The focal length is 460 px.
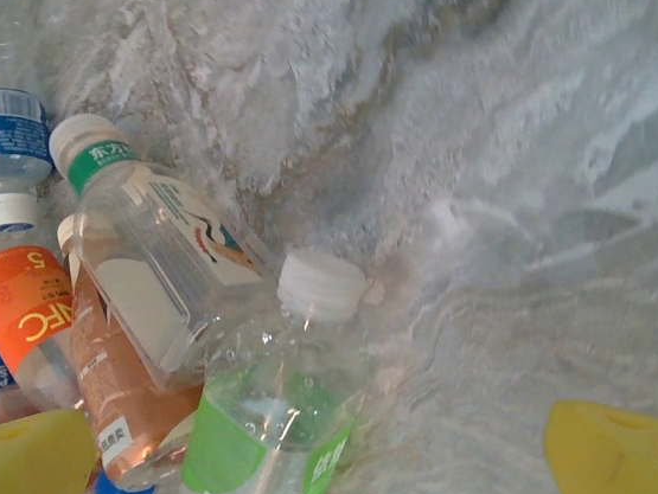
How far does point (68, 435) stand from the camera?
8.4 centimetres

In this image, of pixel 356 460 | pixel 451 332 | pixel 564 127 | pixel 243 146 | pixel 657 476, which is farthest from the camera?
pixel 243 146

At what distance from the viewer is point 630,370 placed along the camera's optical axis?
15.3 centimetres

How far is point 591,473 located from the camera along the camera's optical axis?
81 millimetres

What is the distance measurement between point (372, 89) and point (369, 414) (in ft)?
0.467

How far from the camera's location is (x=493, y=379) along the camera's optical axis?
0.579 feet

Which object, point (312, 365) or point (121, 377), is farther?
point (121, 377)

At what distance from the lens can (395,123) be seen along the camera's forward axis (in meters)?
0.196

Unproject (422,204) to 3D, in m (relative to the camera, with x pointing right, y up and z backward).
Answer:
(0.038, 0.017, -0.191)

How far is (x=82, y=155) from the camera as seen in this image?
9.44 inches

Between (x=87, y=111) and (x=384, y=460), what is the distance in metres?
0.293

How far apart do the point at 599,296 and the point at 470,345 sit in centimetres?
4.8

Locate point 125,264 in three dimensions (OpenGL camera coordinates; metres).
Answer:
(-0.095, -0.008, -0.212)

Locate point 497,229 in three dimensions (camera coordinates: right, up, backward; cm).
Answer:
(6.3, 0.7, -17.5)

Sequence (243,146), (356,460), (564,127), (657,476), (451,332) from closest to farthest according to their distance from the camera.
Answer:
(657,476) < (564,127) < (451,332) < (356,460) < (243,146)

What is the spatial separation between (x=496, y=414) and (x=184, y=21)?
10.15 inches

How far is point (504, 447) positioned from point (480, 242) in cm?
7.8

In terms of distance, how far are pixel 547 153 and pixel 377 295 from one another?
86mm

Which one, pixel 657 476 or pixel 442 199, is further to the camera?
pixel 442 199

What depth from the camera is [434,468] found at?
18.9 centimetres

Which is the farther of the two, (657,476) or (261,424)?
(261,424)

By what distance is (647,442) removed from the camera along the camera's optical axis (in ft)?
0.238

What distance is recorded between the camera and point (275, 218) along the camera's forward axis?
0.758 ft
